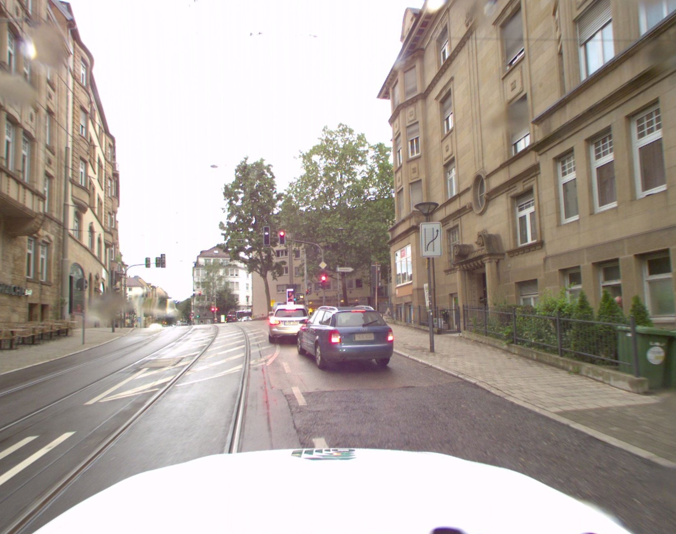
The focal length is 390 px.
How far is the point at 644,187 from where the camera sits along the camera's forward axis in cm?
974

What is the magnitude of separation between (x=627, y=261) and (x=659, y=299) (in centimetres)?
101

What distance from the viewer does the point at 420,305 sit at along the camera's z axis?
20.9 metres

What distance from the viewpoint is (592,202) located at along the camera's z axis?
1048cm

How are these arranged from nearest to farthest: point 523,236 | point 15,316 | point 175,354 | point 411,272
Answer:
1. point 175,354
2. point 523,236
3. point 15,316
4. point 411,272

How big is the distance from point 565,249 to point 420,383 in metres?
6.50

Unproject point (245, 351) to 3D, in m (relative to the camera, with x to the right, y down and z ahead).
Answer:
(-2.99, 2.70, 12.15)

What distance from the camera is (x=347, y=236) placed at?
5438 cm

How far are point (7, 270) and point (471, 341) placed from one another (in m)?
18.6

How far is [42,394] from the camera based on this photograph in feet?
22.3

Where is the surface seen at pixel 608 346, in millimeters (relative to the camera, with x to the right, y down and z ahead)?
(5141, 1547, 7669)

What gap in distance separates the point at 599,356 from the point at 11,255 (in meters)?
20.8

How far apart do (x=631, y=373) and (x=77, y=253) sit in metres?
28.5

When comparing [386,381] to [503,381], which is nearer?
[503,381]

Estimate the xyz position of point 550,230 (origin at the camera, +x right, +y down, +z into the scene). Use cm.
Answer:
(606, -99, 1175)

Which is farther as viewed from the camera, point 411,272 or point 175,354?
point 411,272

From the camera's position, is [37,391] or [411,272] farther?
[411,272]

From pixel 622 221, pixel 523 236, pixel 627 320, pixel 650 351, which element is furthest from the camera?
pixel 523 236

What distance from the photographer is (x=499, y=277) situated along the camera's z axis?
610 inches

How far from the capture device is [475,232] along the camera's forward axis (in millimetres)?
17570

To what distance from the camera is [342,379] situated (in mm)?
7989

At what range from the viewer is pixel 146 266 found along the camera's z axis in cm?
3497

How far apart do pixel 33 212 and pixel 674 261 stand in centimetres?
2125
